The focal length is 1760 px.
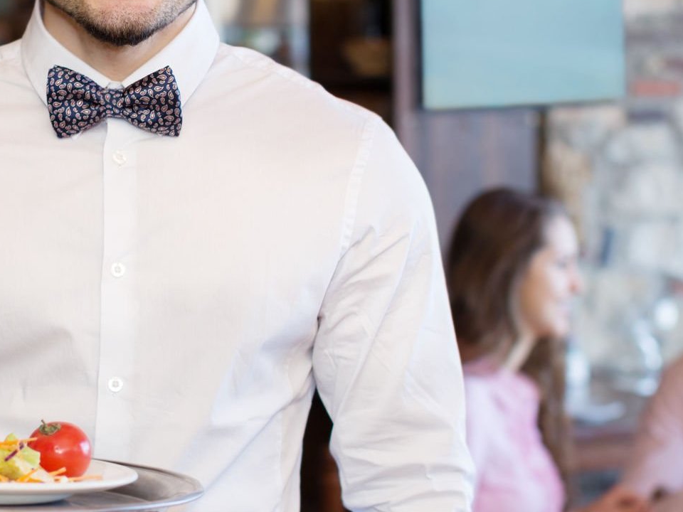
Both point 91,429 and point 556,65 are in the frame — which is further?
point 556,65

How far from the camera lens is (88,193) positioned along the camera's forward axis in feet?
5.28

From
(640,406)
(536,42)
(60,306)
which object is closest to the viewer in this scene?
(60,306)

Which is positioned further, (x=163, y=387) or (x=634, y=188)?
(x=634, y=188)

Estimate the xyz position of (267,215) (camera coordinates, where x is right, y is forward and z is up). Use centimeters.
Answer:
(-7, 159, 4)

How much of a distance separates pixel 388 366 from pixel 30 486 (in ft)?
1.36

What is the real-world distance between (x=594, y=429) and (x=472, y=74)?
0.97 m

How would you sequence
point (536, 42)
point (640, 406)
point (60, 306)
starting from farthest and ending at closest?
point (640, 406)
point (536, 42)
point (60, 306)

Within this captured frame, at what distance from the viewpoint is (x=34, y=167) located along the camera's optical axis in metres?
1.63

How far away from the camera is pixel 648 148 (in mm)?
4559

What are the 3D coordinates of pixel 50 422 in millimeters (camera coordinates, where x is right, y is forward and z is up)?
(-257, 1570, -147)

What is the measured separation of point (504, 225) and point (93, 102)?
1802 mm

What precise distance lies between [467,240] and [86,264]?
183 centimetres

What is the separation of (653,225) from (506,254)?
55.1 inches

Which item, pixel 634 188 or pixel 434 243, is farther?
pixel 634 188

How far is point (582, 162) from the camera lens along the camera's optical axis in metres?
4.54

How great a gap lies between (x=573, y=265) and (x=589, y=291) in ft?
3.96

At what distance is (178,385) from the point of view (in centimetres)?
158

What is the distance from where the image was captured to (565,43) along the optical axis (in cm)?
360

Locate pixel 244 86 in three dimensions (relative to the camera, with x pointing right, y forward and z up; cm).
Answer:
(-9, 168, 16)

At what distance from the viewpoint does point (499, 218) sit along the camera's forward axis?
333cm

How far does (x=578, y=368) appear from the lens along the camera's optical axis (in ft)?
14.3

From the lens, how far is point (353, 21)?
450cm
